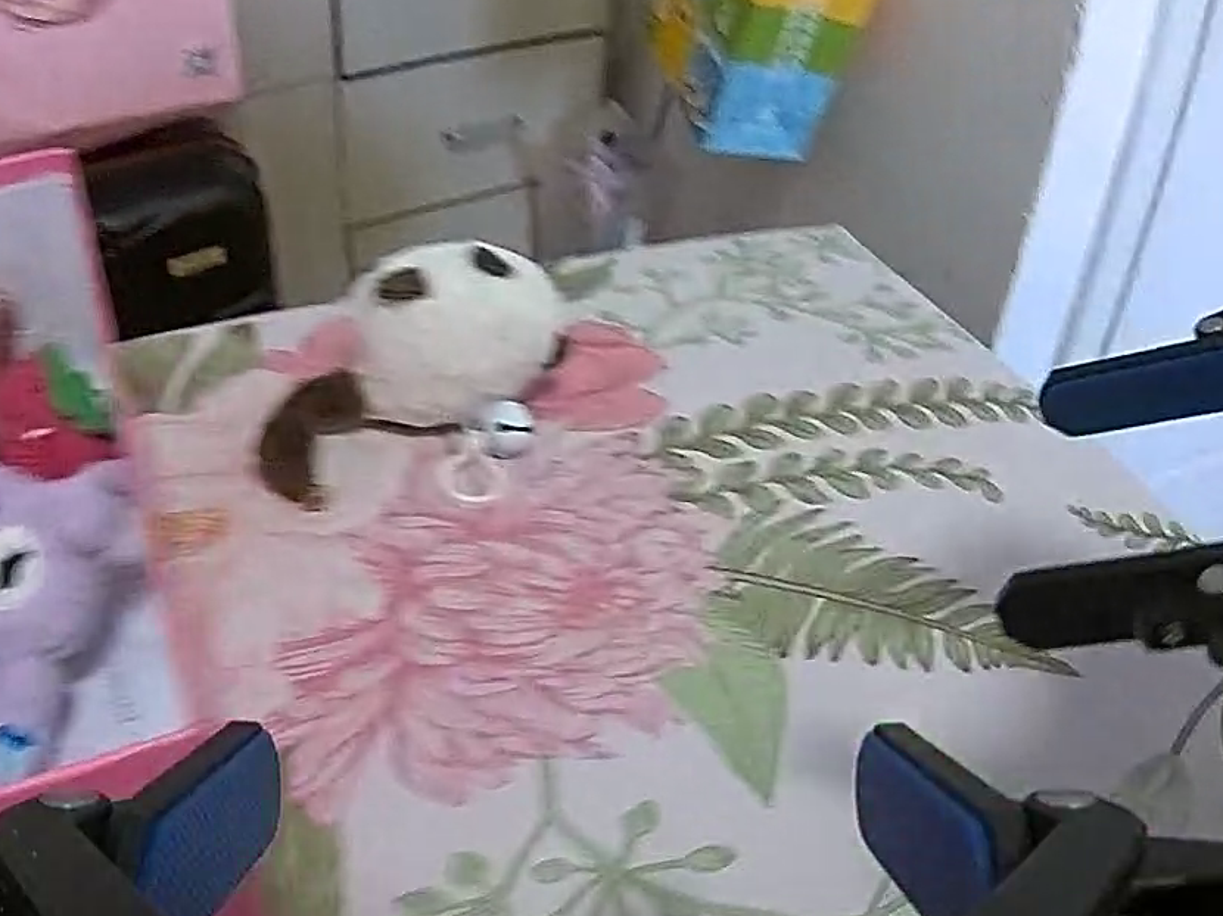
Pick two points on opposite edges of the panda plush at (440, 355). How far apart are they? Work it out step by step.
Actual size ≈ 11.0 cm
Edges: (283, 401), (563, 320)
Size in the image = sqrt((563 - 283)^2 + (401 - 320)^2) = 291 px
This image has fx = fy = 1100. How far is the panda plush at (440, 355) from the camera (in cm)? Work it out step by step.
Depth = focal length * actual size / size in the image = 1100 * 11.0 / 291 = 41.6 cm
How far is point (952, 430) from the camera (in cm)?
44.6
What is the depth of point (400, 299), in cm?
39.4
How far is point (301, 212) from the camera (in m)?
1.173
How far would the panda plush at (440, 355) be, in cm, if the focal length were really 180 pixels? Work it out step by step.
Depth = focal length * actual size / size in the image = 180 * 11.0 / 291 = 6.8 cm
